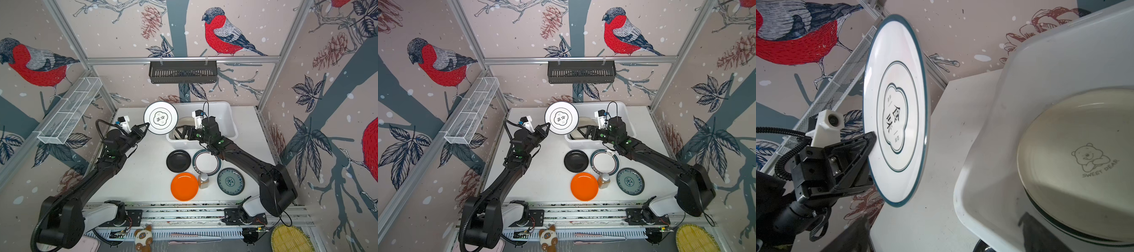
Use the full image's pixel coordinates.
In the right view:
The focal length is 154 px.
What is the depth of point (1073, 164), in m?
0.238
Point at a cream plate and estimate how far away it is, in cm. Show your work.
Location: (1091, 163)
Opposite edges: (1091, 91), (1091, 235)
Apparent span = 235 - 91 = 144 px
Actual span ≈ 20.0 cm
Depth = focal length × actual span / apparent span = 154 × 20.0 / 144 = 21.4 cm
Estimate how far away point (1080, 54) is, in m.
0.245
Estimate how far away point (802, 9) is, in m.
0.478
